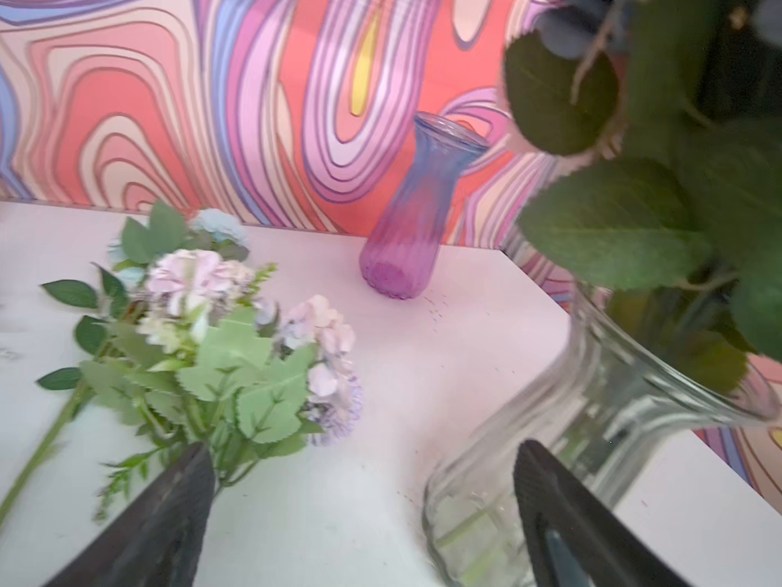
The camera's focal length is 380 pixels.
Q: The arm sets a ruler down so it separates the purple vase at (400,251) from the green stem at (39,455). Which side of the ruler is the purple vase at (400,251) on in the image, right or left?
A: Right
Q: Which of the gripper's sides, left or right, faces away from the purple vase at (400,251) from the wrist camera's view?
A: Left
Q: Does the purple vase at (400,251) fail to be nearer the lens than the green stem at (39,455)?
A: Yes
